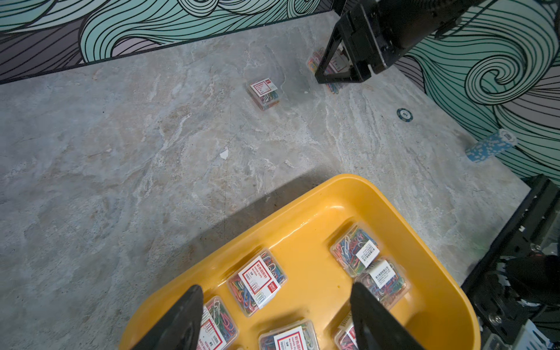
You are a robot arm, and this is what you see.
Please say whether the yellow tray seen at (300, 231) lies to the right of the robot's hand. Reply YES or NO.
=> YES
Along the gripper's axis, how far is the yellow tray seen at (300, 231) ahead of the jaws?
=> 6.9 in
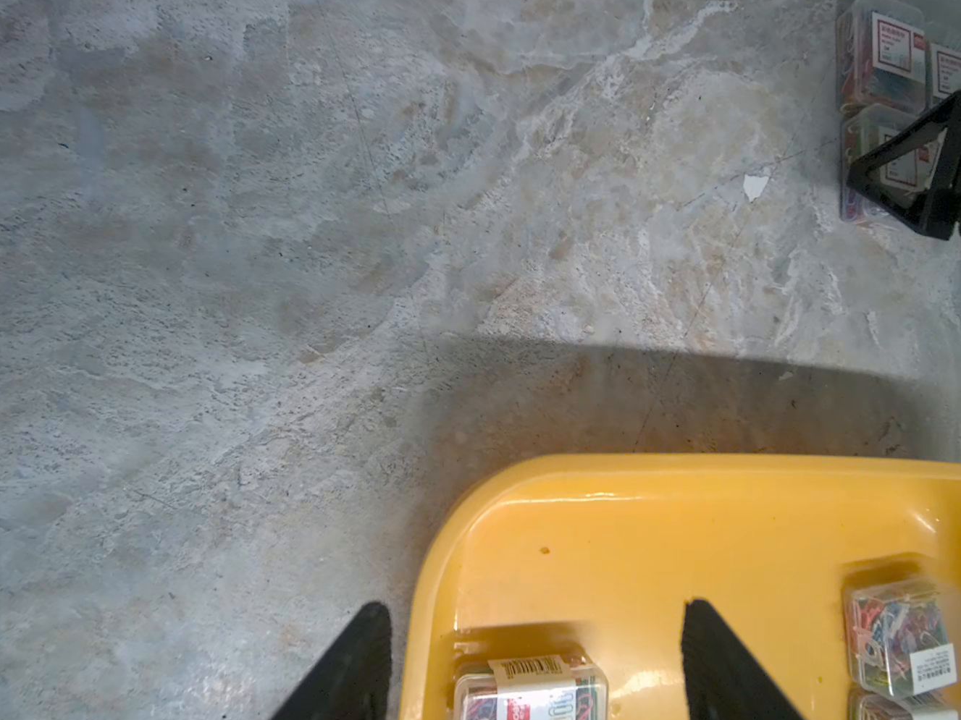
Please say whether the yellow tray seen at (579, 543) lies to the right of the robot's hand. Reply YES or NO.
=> YES
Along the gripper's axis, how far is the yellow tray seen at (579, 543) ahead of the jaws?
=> 4.4 in
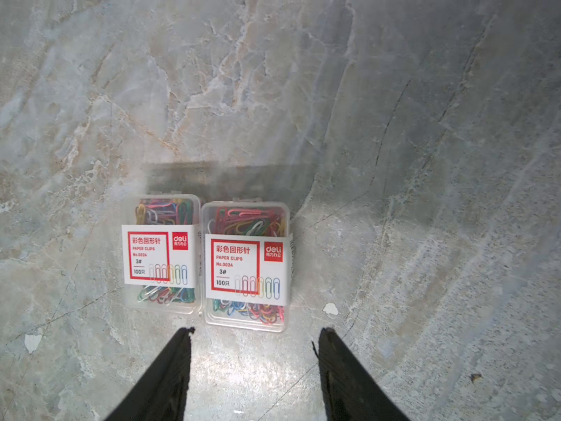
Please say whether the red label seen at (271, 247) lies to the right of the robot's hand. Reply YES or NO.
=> YES
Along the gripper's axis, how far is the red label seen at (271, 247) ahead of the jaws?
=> 1.7 in
